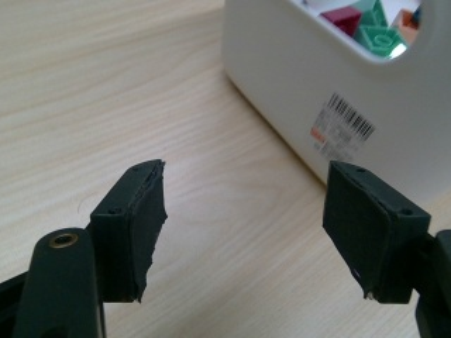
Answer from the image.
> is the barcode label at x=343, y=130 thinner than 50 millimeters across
Yes
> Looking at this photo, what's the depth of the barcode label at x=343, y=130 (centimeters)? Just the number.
14.2
